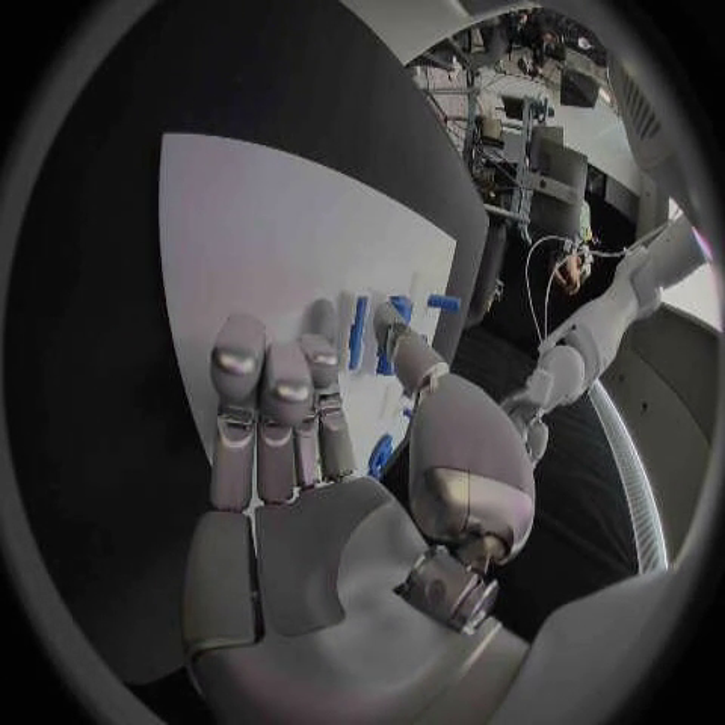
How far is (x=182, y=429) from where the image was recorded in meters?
0.085

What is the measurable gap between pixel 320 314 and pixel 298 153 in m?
0.082

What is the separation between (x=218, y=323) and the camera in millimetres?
85

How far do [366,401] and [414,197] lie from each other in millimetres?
186

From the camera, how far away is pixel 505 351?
7.811 feet

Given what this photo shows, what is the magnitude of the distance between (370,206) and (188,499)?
211mm

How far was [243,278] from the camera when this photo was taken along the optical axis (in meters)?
0.087

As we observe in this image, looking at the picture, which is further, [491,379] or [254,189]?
[491,379]

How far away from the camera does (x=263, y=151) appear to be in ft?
0.224

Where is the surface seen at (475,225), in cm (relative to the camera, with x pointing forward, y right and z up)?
(38.6, 27.4, 25.3)

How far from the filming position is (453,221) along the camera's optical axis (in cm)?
27.6

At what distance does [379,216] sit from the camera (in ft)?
0.466

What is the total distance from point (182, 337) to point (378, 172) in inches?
6.12

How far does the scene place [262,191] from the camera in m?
0.076

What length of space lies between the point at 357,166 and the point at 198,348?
13.2 cm

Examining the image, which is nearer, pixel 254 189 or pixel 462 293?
pixel 254 189

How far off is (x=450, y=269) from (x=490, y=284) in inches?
47.04

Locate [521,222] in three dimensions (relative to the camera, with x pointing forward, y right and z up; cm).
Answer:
(81.2, 91.9, 62.1)

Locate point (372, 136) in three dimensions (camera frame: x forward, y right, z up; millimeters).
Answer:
(111, 11, 129)

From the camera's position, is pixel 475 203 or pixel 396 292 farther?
pixel 475 203

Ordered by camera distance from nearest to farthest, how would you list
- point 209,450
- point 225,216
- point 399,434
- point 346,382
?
point 225,216
point 209,450
point 346,382
point 399,434

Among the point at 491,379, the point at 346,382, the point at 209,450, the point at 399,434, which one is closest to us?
the point at 209,450

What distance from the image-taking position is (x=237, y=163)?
0.206ft
